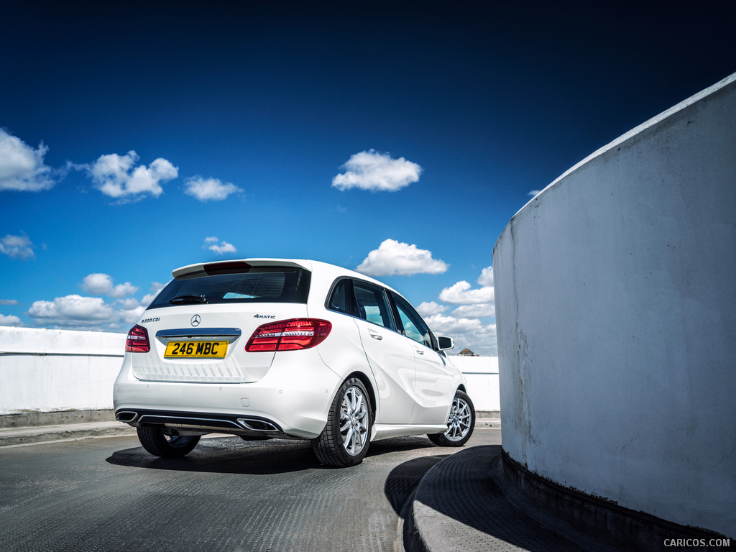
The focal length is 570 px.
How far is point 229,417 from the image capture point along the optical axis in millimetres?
4223

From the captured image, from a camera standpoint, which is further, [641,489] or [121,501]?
[121,501]

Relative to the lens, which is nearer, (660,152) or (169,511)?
(660,152)

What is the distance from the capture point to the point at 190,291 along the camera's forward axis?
4902mm

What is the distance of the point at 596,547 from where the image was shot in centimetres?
228

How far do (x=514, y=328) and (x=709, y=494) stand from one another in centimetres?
156

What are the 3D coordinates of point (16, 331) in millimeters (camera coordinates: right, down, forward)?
(-4755, 754, 7688)

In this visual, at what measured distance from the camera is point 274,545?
281 cm

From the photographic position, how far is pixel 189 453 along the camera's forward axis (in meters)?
5.75

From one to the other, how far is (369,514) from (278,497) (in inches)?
28.6

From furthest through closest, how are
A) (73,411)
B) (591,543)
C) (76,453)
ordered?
(73,411), (76,453), (591,543)

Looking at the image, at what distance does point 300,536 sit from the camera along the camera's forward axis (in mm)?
2953

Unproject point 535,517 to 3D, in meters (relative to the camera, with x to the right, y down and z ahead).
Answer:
(0.82, 1.18, 2.78)

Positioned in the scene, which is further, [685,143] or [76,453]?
[76,453]

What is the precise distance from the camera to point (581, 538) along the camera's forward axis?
2412 millimetres

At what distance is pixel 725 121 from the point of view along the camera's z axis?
190 centimetres

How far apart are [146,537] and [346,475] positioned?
6.45 feet

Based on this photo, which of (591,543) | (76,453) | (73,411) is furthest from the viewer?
(73,411)

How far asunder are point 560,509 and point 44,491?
3.37 m

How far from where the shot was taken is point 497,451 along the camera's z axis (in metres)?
5.29

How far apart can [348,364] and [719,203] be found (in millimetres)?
3318

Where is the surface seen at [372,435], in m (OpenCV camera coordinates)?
(0.04, 1.46, 5.20)

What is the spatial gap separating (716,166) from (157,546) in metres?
2.89
